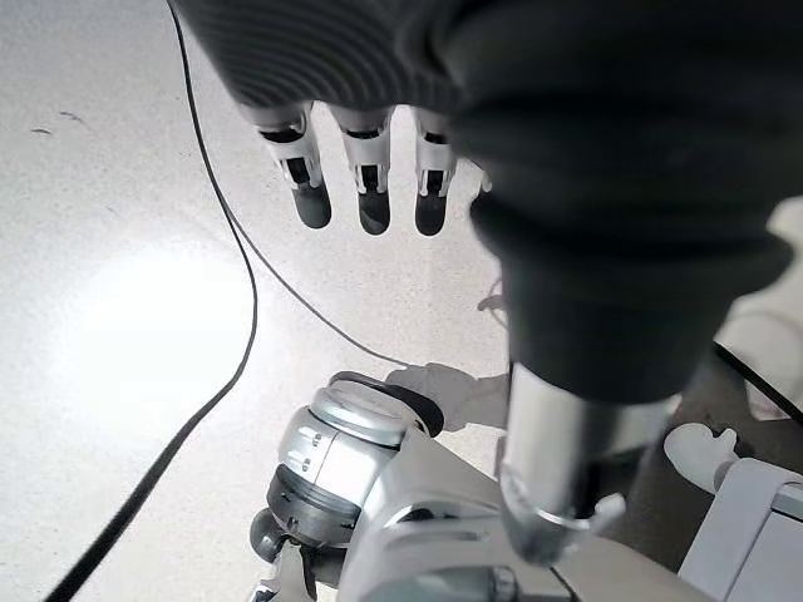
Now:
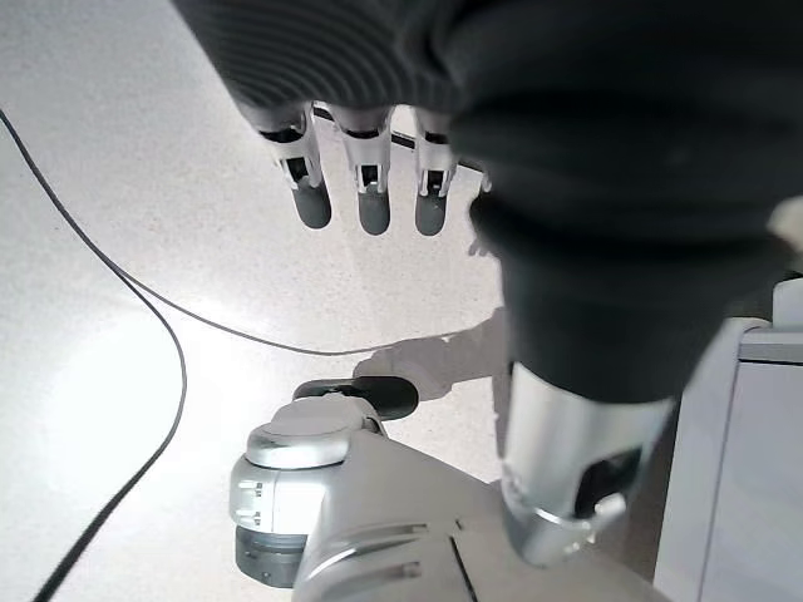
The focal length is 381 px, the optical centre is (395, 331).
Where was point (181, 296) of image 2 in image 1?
[270, 253]
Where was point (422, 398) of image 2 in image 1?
[445, 427]
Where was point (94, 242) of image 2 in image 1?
[216, 179]
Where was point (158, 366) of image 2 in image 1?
[226, 306]
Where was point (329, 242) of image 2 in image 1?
[415, 253]
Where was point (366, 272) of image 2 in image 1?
[438, 292]
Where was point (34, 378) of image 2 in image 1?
[117, 275]
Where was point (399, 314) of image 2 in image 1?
[453, 341]
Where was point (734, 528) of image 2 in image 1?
out of view
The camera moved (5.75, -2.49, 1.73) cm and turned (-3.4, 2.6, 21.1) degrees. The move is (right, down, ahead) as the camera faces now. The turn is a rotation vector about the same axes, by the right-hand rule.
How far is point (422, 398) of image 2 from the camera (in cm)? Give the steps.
Same point in image 1: (445, 427)
Lens distortion: small
Corrected for the turn = (445, 427) rotated by (3.4, -2.6, -21.1) degrees = (454, 382)
Shift in x = 454 − 422 = 32 px
Pixels from centre = 454 − 395 = 59 px
Depth = (focal length × move right − pixels from centre × move ahead) / shift = (381 × 5.75 − 59 × 1.73) / 32 = (2190.75 − 102.07) / 32 = 2088.68 / 32 = 65.3 cm
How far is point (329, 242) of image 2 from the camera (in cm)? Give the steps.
Same point in image 1: (415, 253)
Lens distortion: small
Corrected for the turn = (415, 253) rotated by (3.4, -2.6, -21.1) degrees = (364, 231)
Shift in x = 364 − 329 = 35 px
Pixels from centre = 364 − 395 = -31 px
Depth = (focal length × move right − pixels from centre × move ahead) / shift = (381 × 5.75 − (-31) × 1.73) / 35 = (2190.75 − (-53.63)) / 35 = 2244.38 / 35 = 64.1 cm
